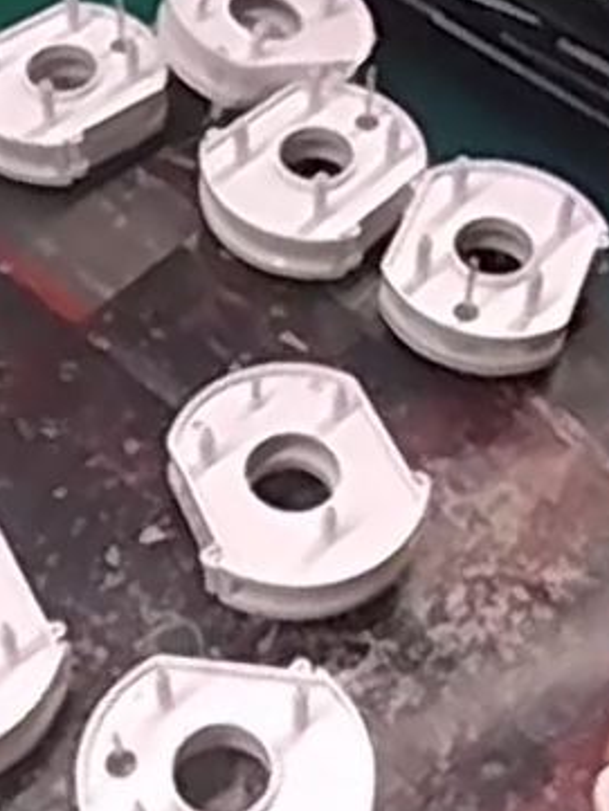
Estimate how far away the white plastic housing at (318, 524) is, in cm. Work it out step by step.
Edge pixels: (170, 487), (430, 487)
True size: about 7.2 cm
Apparent size = 430 - 170 = 260 px
Focal length: about 1660 px
Depth = focal length * true size / apparent size = 1660 * 7.2 / 260 = 46.0 cm
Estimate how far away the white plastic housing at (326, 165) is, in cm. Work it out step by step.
Edge pixels: (198, 162), (428, 162)
True size: about 7.5 cm
Apparent size = 428 - 198 = 230 px
Depth = focal length * true size / apparent size = 1660 * 7.5 / 230 = 54.1 cm
